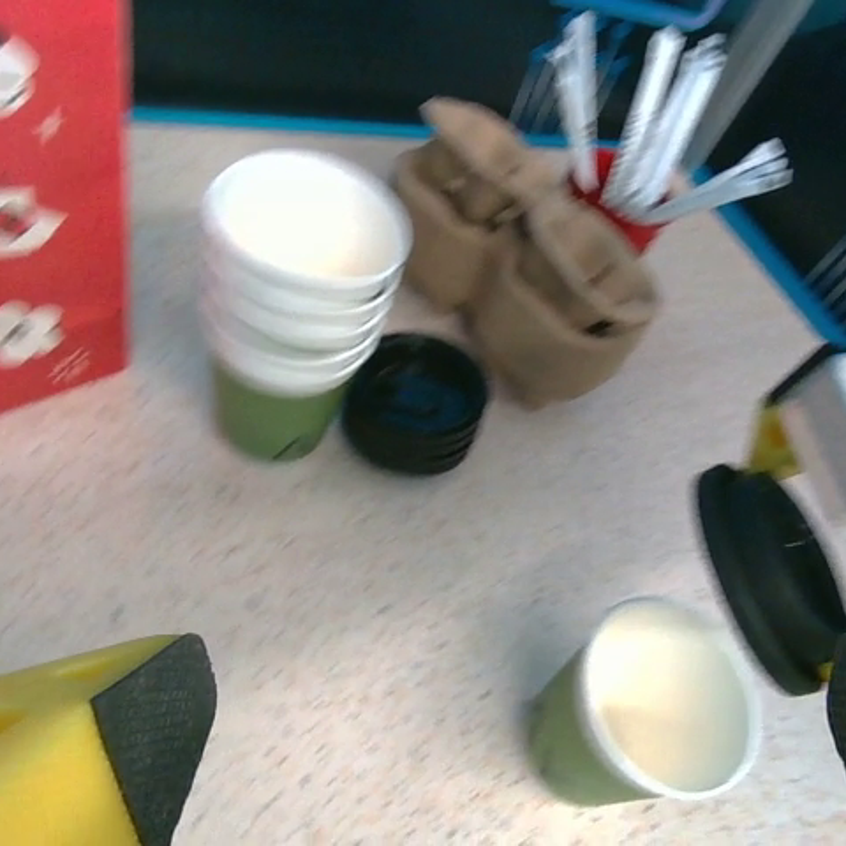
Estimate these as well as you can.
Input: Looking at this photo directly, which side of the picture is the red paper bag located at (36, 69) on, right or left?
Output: left
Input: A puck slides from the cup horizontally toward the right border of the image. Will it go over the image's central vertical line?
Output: no
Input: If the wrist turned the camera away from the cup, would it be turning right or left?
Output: left
